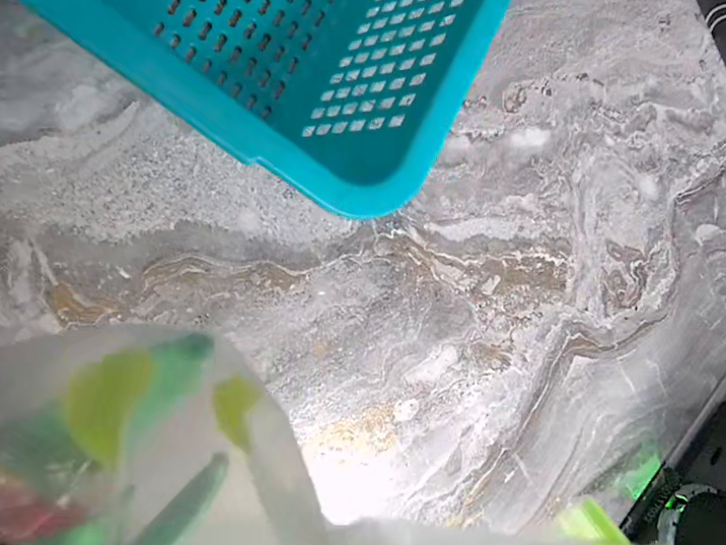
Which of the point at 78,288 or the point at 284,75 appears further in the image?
the point at 284,75

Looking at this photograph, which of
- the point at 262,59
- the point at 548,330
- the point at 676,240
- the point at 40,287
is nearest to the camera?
the point at 40,287

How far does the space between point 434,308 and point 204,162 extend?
0.151m

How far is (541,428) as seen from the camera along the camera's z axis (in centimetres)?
43.4

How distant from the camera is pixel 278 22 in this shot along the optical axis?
36.7 centimetres

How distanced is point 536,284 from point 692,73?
230mm

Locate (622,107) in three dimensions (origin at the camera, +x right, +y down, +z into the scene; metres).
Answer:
(0.189, -0.112, 0.491)

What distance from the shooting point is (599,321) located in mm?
466

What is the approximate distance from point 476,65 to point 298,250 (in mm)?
132

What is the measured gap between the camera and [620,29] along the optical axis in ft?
1.623

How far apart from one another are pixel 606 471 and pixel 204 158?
1.076 feet

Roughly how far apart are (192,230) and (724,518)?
373 mm

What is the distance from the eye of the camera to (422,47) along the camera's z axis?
0.311 meters

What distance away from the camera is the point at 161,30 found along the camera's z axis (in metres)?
0.341

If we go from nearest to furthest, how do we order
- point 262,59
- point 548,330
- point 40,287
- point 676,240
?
point 40,287
point 262,59
point 548,330
point 676,240

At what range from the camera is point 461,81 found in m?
0.288

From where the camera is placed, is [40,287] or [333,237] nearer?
[40,287]

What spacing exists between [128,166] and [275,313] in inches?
3.84

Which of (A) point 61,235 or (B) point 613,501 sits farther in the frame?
(B) point 613,501

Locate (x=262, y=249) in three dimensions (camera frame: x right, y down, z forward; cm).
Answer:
(-5.2, -1.1, 35.6)

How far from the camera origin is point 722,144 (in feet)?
1.789

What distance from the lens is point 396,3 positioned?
35.6 cm

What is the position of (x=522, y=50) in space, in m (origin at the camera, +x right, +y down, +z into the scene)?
(0.106, -0.136, 0.448)
